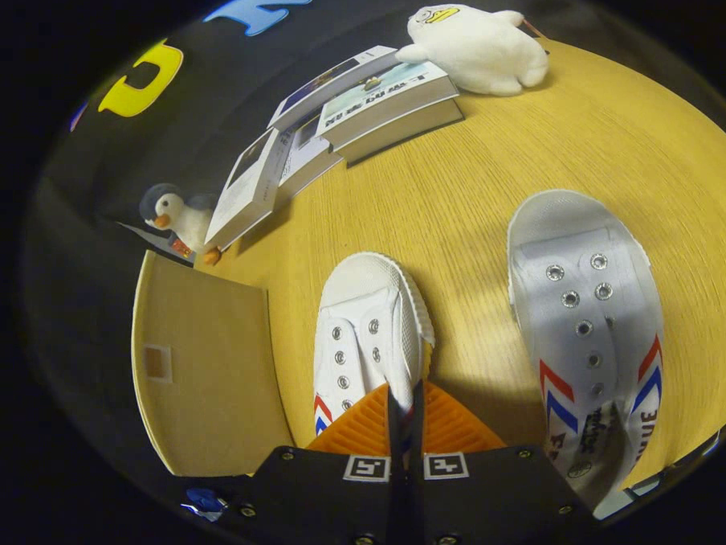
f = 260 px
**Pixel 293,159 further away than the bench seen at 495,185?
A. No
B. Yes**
B. Yes

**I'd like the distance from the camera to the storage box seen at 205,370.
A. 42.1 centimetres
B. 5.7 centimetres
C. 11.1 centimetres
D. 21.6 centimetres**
D. 21.6 centimetres

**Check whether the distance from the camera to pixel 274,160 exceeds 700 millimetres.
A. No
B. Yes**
A. No

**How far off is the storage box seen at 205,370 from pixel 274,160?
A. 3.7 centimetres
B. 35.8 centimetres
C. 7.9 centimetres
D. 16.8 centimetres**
B. 35.8 centimetres

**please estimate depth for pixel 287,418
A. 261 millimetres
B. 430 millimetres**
A. 261 millimetres

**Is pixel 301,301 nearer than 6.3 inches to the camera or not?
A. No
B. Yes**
A. No

